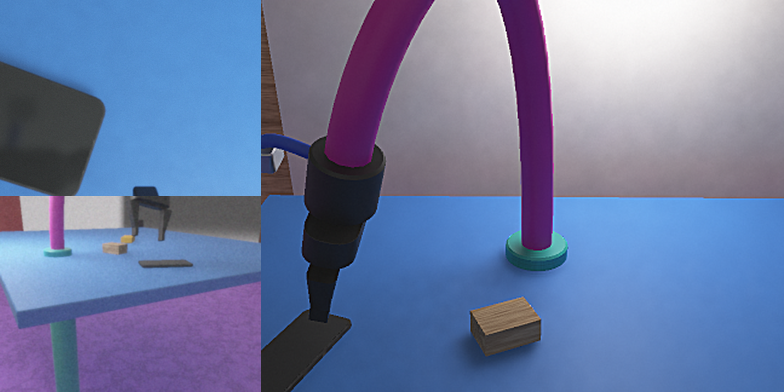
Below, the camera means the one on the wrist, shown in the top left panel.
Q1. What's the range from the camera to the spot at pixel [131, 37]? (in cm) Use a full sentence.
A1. From where the picture was taken, the spot at pixel [131, 37] is about 23.7 cm away.

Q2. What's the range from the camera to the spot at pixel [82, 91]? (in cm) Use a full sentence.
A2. From where the picture was taken, the spot at pixel [82, 91] is about 21.9 cm away.

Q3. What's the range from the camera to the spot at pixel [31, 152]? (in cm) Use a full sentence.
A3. From where the picture was taken, the spot at pixel [31, 152] is about 20.6 cm away.

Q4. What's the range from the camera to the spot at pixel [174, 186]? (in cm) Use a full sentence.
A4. From where the picture was taken, the spot at pixel [174, 186] is about 24.3 cm away.

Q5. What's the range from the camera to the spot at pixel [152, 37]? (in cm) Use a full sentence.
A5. From where the picture was taken, the spot at pixel [152, 37] is about 24.2 cm away.

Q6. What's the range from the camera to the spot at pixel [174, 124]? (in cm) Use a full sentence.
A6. From where the picture was taken, the spot at pixel [174, 124] is about 24.4 cm away.

